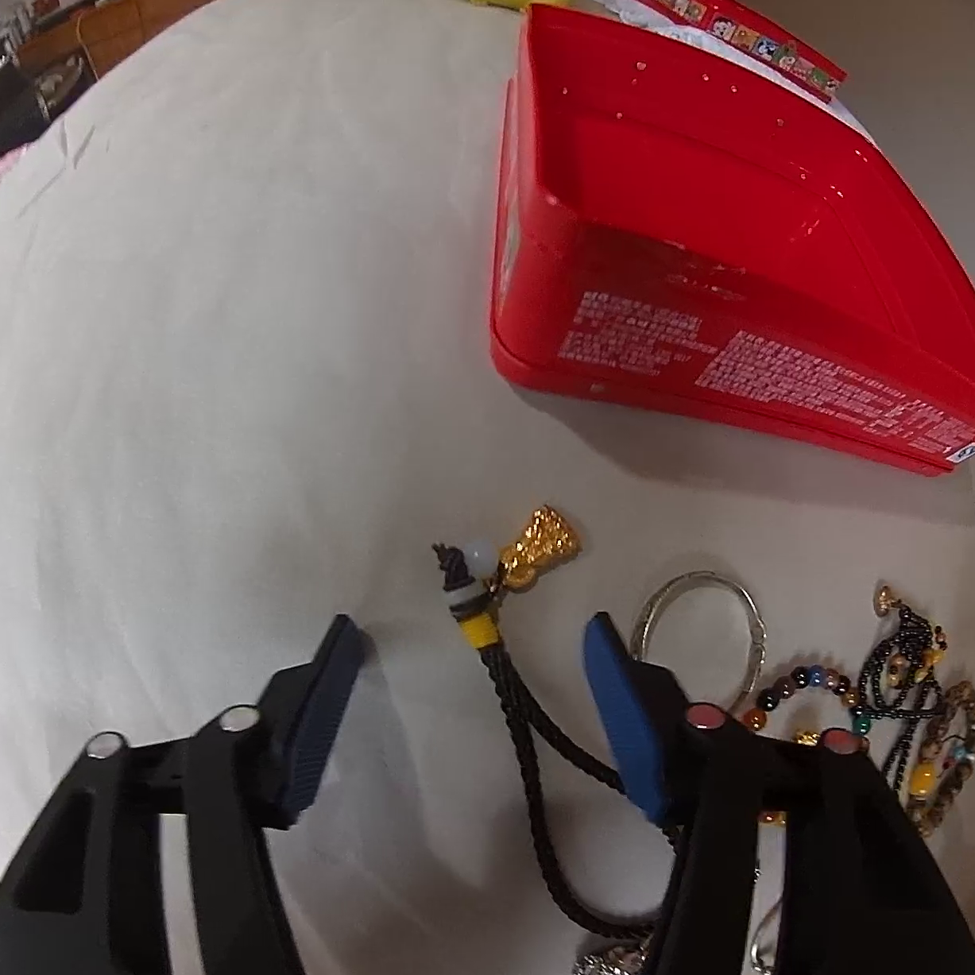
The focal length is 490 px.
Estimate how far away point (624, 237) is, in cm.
8.9
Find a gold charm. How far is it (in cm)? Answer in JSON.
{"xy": [548, 542], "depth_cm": 13.3}
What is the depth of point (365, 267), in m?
0.159
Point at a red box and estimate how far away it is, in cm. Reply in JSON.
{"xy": [733, 291], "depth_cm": 9.6}
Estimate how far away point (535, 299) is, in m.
0.114
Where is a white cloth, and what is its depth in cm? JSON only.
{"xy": [191, 409], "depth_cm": 13.5}
